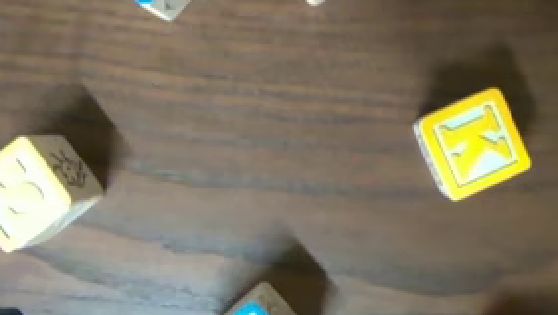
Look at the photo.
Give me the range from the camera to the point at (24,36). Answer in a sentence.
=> The point at (24,36) sits about 26.1 cm away.
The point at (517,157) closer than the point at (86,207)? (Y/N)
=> Y
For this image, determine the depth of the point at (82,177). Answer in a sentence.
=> It's roughly 24.9 cm from the lens.
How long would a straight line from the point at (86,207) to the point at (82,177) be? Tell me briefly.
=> Somewhere around 1.1 cm.
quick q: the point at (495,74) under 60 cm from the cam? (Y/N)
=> Y
